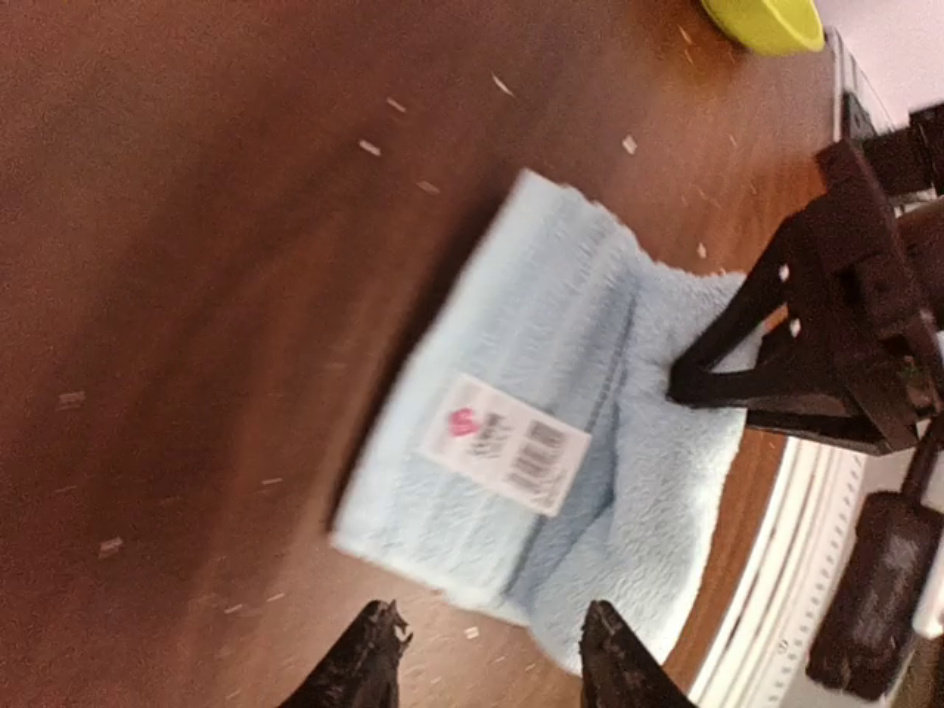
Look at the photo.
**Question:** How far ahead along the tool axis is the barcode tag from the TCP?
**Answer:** 7.6 centimeters

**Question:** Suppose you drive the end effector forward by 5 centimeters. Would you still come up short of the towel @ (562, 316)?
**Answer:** yes

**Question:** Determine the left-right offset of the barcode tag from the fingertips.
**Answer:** left: 0.1 centimeters

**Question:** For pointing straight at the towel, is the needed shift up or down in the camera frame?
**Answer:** up

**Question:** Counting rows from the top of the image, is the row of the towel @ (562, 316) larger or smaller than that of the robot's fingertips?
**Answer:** smaller

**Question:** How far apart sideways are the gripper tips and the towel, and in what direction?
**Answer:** right: 2.6 centimeters

